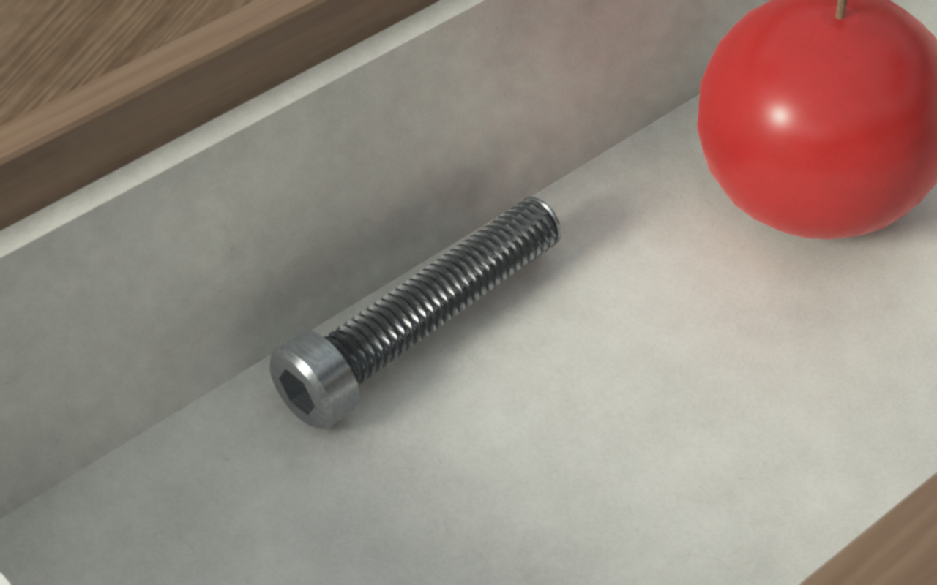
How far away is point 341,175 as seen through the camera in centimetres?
47.1

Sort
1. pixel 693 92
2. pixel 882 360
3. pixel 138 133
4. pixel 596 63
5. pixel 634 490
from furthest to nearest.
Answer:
pixel 693 92
pixel 596 63
pixel 882 360
pixel 634 490
pixel 138 133

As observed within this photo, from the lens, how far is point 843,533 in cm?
44.2

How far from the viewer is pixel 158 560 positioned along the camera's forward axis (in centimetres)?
44.2

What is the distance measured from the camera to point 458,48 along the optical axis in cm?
47.6

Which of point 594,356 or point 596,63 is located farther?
point 596,63

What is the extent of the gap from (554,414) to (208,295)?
3.76 inches

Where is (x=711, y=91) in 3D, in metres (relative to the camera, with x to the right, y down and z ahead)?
(0.067, -0.056, 0.496)

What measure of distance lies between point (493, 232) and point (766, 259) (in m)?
0.080

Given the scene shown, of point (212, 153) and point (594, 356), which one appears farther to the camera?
point (594, 356)

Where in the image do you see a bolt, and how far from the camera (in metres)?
(406, 315), 0.475 metres

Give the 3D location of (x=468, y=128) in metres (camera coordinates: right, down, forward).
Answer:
(0.000, -0.046, 0.497)

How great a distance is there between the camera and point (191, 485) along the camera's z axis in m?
0.459

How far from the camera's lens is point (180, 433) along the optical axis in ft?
1.548

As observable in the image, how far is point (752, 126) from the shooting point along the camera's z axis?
481mm

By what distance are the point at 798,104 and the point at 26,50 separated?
2.514 metres

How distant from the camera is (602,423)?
47.0 cm

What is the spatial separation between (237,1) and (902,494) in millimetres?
2571
